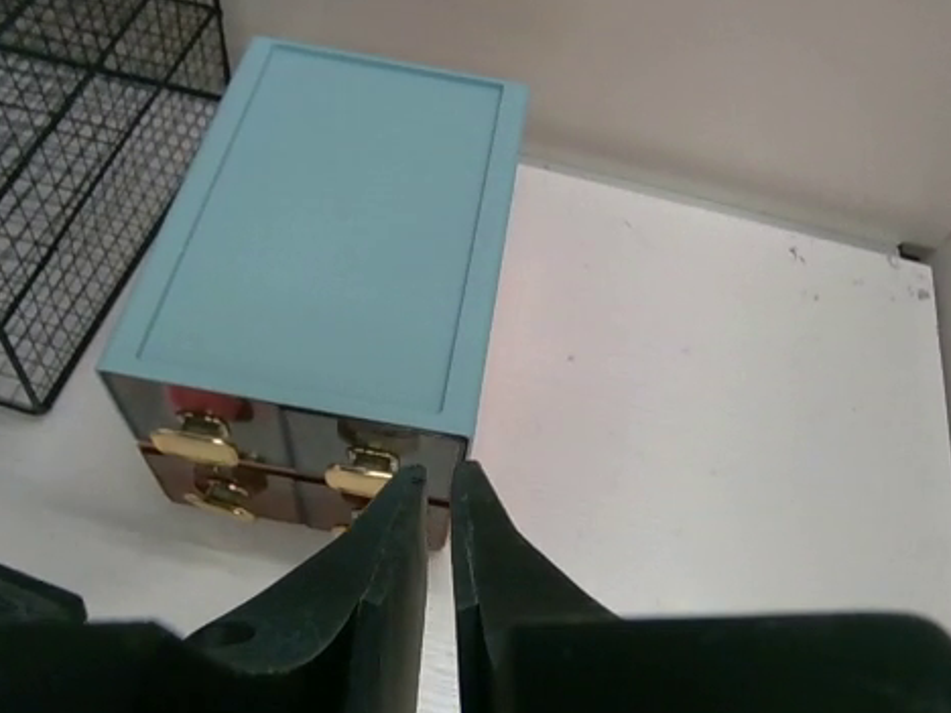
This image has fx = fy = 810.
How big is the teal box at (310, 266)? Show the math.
Physical size ≈ 26.1 cm
Endpoints: (266, 515), (348, 53)
Apparent size = sqrt((348 - 266)^2 + (515 - 53)^2) = 469 px
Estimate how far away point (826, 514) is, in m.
0.500
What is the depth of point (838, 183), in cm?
60.7
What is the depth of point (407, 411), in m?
0.341
